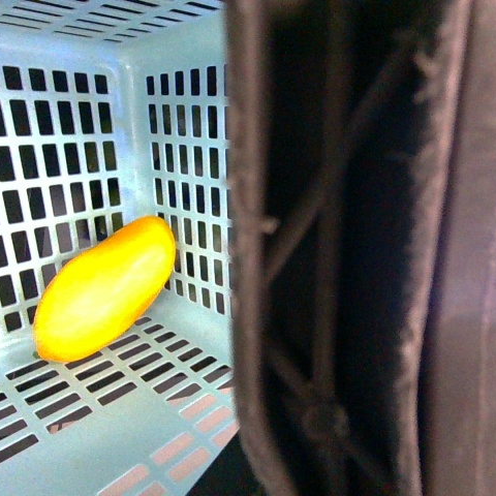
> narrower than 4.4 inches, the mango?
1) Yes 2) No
1
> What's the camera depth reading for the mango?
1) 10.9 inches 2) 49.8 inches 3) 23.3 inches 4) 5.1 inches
1
